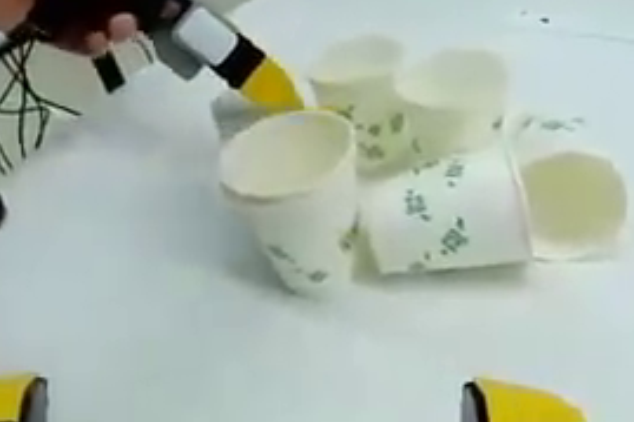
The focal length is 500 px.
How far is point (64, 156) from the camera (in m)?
0.556
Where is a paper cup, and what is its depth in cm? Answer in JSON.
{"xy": [291, 166], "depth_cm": 26.5}
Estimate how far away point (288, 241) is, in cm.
25.0
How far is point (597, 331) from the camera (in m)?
0.194
